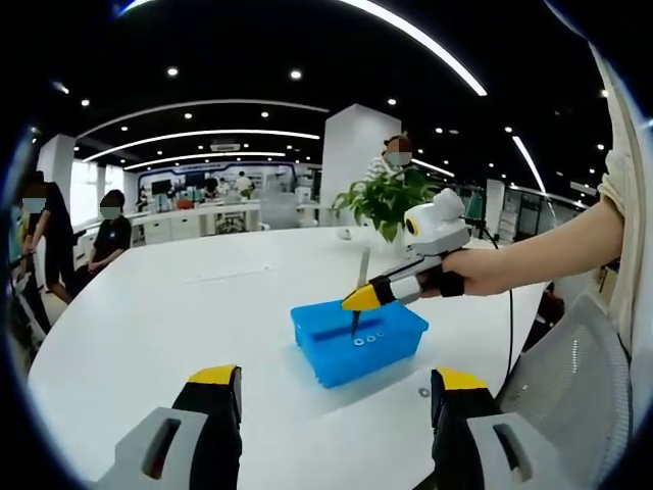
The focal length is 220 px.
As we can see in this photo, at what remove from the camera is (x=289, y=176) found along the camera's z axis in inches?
190.44

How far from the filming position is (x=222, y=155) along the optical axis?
4.311 meters

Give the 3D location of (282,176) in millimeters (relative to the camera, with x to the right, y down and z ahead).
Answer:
(-1390, -2191, 4799)

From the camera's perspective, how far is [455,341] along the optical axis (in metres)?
0.322

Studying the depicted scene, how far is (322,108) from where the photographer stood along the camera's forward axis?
312.3 cm

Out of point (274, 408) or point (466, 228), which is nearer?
point (274, 408)

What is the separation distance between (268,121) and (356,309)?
498.4cm

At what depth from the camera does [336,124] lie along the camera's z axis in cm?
306.2

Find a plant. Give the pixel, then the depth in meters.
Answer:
(384,199), 0.676 meters

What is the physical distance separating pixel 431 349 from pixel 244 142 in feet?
18.761

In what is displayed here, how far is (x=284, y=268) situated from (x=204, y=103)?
12.702 feet

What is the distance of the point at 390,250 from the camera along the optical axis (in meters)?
0.872

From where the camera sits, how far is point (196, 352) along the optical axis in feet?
0.823

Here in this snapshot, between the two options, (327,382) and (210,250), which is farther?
(210,250)

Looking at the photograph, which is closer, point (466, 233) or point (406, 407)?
point (406, 407)

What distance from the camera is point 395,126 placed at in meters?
2.931

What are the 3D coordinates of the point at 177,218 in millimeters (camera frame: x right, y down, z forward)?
(-1863, -543, 1921)

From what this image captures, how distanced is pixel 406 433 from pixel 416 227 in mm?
242
